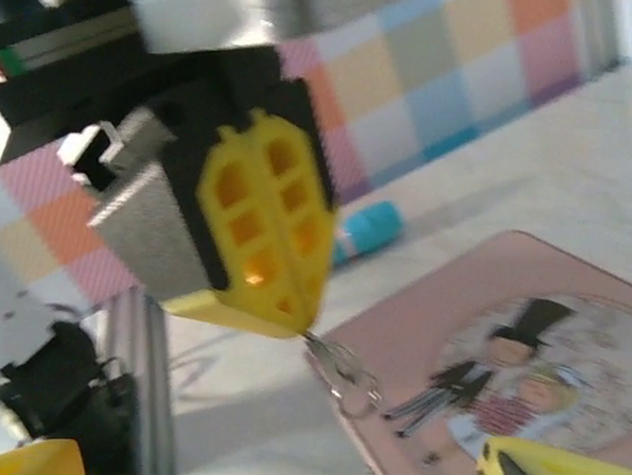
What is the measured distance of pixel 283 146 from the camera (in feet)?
0.497

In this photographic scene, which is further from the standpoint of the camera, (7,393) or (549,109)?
(549,109)

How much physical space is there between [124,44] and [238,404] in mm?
426

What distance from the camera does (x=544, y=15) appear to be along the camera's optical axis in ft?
2.659

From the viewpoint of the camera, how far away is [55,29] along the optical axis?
0.357 ft

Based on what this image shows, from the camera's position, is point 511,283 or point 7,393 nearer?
point 511,283

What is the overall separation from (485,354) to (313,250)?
0.660ft

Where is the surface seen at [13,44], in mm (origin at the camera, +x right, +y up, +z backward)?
(-57, 37, -104)

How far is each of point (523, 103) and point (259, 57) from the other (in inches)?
31.14

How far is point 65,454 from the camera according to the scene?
8.4 cm

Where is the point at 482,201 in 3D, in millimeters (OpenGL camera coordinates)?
(179, 39, -630)

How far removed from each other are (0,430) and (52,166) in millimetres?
322

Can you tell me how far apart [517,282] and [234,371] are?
28.7 centimetres

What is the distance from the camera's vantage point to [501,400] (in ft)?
0.973

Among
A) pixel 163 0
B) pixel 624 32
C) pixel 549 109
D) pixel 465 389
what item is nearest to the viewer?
pixel 163 0

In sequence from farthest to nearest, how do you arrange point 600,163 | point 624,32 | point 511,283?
point 624,32 → point 600,163 → point 511,283

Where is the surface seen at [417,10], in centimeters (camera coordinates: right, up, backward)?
(13.1, 29.5, -75.7)

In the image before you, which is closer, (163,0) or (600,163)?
(163,0)

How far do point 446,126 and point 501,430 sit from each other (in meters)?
0.613

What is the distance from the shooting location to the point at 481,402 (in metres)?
0.300

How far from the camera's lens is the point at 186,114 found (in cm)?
12.9

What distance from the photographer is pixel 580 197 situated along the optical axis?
56.9cm

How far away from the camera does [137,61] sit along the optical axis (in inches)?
4.70
